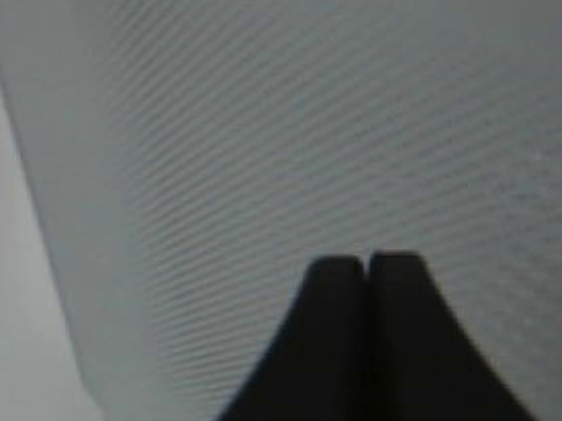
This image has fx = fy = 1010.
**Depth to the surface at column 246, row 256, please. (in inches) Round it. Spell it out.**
Nine inches.

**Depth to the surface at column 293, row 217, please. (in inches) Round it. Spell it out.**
Eight inches.

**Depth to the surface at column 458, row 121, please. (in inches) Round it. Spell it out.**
Six inches.

